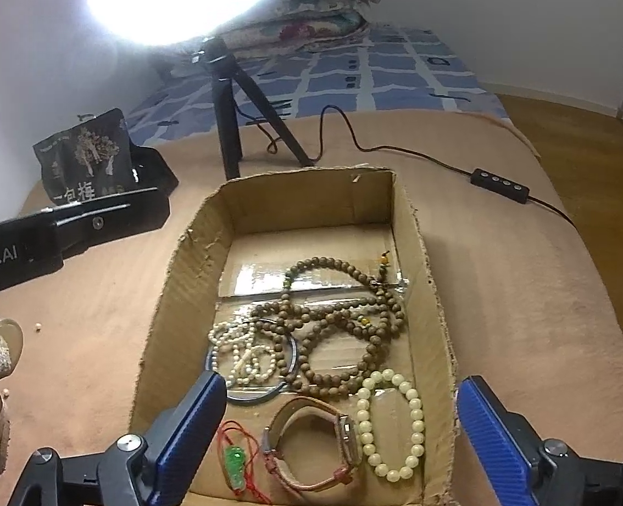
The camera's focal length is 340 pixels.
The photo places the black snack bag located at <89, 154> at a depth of 0.370 meters.
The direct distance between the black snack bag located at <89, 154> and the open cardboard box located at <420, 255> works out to 0.426 meters.
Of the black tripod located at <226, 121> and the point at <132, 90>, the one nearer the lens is the black tripod located at <226, 121>.
